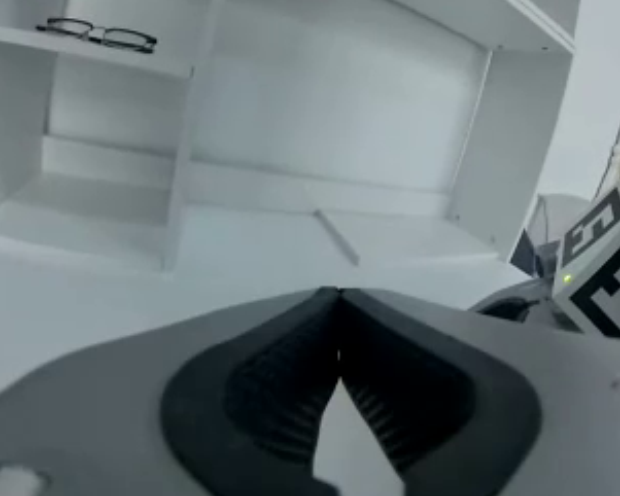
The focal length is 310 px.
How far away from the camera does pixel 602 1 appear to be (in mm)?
663

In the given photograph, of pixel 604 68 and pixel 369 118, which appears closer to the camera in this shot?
pixel 369 118

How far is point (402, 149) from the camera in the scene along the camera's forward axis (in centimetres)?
70.4

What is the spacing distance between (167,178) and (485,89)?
31.41 inches

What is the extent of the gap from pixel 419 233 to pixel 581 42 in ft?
3.292

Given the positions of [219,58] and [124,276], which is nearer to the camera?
[124,276]

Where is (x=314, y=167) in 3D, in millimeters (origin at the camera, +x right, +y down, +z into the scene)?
(8, -170, 656)

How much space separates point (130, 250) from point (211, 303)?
0.136 meters

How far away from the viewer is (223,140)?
566mm

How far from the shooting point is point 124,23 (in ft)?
1.294

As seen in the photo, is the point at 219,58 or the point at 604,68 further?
the point at 604,68

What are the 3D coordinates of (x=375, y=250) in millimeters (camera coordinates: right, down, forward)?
(121, 6, 583)

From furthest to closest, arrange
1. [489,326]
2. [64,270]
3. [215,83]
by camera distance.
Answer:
1. [215,83]
2. [64,270]
3. [489,326]

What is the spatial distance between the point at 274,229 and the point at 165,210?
0.197m

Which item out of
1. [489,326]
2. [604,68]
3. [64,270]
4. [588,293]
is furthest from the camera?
[604,68]

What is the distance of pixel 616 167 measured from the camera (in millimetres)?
1219

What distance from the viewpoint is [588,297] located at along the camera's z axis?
0.455 feet

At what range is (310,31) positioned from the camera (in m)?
0.495

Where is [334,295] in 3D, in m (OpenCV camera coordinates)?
(0.009, 0.017, 0.116)

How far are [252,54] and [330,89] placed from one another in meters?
0.177

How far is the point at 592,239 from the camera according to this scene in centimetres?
15.1

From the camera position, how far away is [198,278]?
416 mm

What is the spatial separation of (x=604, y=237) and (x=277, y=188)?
56.3 centimetres
